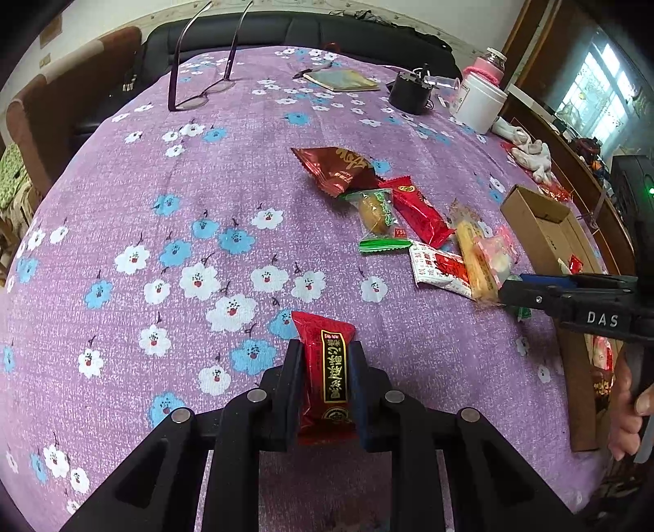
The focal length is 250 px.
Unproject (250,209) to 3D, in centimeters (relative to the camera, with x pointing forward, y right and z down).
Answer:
(16.3, -5.0, -5.0)

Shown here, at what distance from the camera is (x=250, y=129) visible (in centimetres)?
20.7

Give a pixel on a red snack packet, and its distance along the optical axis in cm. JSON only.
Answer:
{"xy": [327, 368], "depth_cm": 10.8}

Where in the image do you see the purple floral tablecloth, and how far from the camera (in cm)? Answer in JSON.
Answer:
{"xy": [164, 246], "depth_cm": 13.8}

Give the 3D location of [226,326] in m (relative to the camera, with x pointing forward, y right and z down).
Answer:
(0.125, -0.051, 0.024)

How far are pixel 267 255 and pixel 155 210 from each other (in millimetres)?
96

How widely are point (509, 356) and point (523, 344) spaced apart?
25mm

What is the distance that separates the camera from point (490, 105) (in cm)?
28.3

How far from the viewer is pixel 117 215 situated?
13.9 centimetres

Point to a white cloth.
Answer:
(531, 152)

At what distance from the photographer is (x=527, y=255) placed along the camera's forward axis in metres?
0.203

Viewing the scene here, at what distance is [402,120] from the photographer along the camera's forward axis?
0.271 meters

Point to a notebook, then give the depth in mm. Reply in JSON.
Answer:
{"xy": [343, 80], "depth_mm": 313}

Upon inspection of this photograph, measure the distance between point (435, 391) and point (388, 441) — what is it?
0.081 metres

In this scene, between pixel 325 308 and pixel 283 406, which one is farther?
pixel 325 308

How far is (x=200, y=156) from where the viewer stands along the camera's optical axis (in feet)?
0.591

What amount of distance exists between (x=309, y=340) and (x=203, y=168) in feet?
0.529

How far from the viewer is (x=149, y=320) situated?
0.380 ft

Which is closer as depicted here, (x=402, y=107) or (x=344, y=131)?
(x=344, y=131)

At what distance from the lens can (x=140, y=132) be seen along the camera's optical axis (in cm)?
18.0

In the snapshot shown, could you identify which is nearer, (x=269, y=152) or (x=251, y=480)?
(x=251, y=480)

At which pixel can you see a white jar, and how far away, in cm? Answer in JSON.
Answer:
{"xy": [478, 102], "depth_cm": 29.0}
